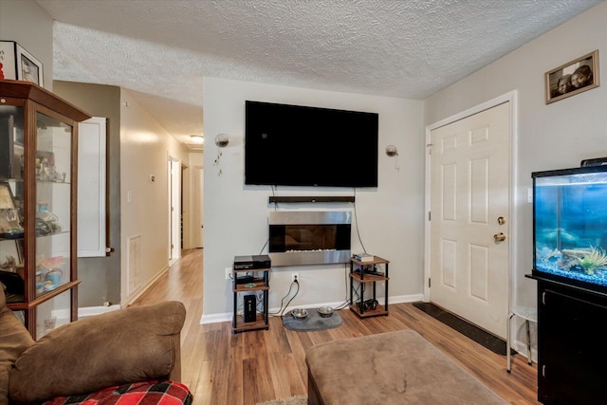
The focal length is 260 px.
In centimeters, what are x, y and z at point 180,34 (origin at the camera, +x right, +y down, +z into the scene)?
(-93, -127, 194)

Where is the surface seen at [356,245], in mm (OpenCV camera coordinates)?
(613, 497, 2971)

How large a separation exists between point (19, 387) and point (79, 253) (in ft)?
7.36

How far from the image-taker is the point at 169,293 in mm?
3436

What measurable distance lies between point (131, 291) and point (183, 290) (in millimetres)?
640

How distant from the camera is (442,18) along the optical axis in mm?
1742

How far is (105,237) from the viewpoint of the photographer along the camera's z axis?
2777 mm

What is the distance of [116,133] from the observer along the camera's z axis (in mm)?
2812

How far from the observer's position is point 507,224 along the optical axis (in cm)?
217

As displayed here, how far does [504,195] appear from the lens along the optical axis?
2.20m

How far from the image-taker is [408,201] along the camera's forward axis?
315 cm

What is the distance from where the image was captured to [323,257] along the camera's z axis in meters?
2.82

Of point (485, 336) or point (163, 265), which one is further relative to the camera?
point (163, 265)

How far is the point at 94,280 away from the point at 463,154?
415cm

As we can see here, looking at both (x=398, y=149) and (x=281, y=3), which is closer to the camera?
(x=281, y=3)

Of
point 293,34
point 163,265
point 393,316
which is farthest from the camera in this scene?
point 163,265

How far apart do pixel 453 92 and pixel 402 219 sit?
150 cm

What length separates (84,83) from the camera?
8.95 feet

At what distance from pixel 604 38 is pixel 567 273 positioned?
148 cm

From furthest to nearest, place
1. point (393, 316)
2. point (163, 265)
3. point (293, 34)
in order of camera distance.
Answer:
1. point (163, 265)
2. point (393, 316)
3. point (293, 34)

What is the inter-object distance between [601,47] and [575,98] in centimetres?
29

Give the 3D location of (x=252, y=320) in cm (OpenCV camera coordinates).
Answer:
(-49, 115, 249)

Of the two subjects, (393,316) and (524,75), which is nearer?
(524,75)
